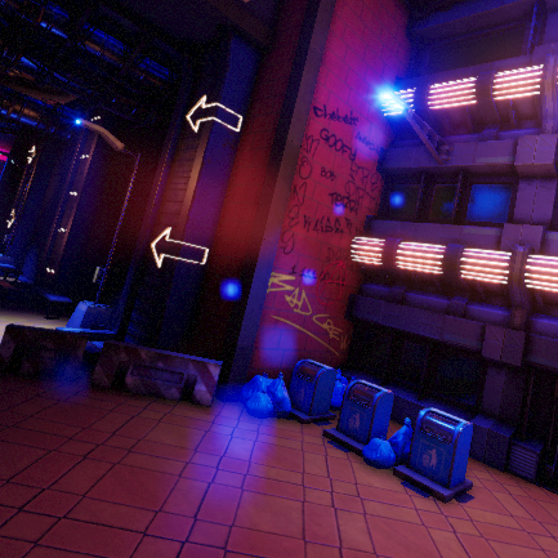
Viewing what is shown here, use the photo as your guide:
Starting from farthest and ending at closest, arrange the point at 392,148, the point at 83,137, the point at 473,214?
the point at 83,137 → the point at 392,148 → the point at 473,214

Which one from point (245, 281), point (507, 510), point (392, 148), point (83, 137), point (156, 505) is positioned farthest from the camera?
point (83, 137)

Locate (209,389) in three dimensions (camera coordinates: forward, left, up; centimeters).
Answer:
(932, 142, -230)

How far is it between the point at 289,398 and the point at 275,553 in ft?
15.5

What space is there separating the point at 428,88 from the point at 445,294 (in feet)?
19.3

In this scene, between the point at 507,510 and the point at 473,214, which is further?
the point at 473,214

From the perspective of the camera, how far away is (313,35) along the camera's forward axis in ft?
32.0

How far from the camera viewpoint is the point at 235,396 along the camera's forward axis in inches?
393

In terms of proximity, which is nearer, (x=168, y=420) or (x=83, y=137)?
(x=168, y=420)

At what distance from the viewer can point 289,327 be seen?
36.2 feet

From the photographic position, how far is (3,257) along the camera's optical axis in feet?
74.4

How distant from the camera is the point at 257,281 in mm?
9855

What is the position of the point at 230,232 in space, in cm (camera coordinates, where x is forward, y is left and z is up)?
(1110, 124, 128)

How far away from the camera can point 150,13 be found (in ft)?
36.9

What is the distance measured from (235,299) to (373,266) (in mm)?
4372

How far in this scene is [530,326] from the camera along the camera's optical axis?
904cm

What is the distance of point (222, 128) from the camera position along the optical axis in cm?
1115

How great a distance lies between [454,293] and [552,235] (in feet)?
9.29

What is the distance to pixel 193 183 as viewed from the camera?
11021 millimetres

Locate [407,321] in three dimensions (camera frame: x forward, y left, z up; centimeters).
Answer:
(1105, -354, -112)

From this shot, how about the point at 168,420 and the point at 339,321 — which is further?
the point at 339,321

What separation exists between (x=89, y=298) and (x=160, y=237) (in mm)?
6538

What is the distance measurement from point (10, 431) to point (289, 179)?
275 inches
